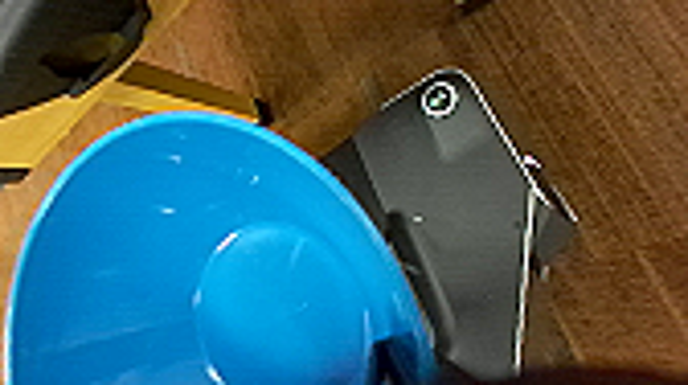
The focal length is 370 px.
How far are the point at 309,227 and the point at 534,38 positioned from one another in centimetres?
81.0

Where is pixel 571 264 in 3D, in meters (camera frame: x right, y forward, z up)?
(0.457, 0.740, -0.144)

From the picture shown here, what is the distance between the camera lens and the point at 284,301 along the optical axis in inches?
6.68

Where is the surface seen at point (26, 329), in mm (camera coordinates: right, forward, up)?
(-126, 147, -55)

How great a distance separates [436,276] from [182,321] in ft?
1.48

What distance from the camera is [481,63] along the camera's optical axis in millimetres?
825

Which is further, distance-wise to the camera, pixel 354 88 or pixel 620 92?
pixel 354 88

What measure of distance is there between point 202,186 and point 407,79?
83.5 centimetres

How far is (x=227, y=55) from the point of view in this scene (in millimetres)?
1258

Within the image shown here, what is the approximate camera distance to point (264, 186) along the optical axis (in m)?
0.15

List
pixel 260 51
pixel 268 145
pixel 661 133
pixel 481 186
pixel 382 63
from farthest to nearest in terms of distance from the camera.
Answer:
pixel 260 51 > pixel 382 63 > pixel 661 133 > pixel 481 186 > pixel 268 145

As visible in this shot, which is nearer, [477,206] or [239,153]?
[239,153]

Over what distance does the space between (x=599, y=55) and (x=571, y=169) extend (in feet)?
0.74

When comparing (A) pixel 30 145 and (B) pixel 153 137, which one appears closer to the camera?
(B) pixel 153 137

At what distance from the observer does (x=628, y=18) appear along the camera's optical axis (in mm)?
691

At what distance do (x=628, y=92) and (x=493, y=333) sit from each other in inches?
21.09

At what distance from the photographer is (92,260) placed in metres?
0.16

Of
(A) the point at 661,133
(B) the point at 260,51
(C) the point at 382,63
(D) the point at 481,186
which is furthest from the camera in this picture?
(B) the point at 260,51

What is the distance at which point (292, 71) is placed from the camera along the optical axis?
3.632 feet

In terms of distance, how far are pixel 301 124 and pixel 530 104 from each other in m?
0.61

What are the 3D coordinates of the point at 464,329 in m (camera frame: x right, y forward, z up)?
(0.176, 0.535, -0.199)

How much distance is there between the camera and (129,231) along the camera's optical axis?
0.539 feet

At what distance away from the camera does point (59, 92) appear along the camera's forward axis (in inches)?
15.50
